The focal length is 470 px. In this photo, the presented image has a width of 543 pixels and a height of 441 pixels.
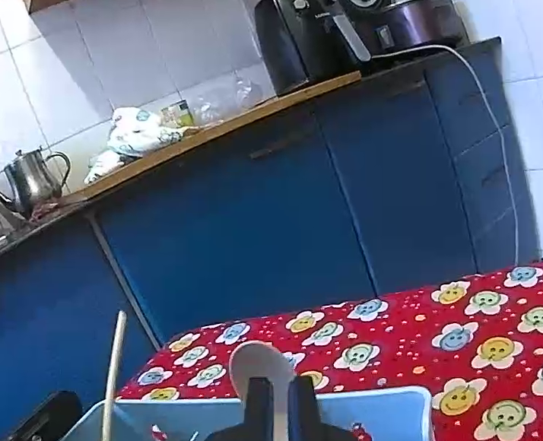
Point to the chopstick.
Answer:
[112, 391]

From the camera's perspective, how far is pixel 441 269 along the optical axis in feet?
3.71

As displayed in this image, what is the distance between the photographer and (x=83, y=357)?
67.3cm

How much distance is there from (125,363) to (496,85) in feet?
4.15

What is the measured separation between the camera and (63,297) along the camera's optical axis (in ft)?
2.16

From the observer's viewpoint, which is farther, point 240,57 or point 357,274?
point 240,57

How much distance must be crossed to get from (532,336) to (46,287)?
0.64 m

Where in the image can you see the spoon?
(257, 366)

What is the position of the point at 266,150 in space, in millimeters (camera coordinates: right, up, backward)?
(-9, 126, -841)

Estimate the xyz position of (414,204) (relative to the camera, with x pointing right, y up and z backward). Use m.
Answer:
(0.335, 0.041, -1.066)

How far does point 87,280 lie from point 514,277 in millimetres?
589

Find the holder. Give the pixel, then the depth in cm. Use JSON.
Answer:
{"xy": [388, 418], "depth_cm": 18.3}

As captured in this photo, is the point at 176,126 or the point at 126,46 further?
the point at 126,46

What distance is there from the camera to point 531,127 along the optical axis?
1289 mm

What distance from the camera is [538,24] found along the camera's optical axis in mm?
1119

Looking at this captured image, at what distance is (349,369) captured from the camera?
0.38 meters

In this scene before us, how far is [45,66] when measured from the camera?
3.565ft

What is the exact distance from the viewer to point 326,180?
36.37 inches

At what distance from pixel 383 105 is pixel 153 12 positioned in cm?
72.3

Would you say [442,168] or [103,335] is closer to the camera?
[103,335]
